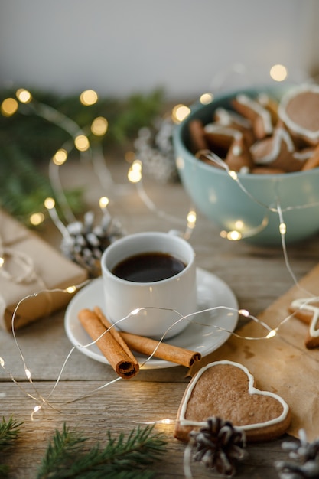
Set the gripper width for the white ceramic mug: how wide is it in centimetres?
7.2
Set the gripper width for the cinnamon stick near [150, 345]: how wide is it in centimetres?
1.1
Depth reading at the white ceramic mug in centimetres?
53.3
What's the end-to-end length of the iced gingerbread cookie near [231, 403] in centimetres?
6.7
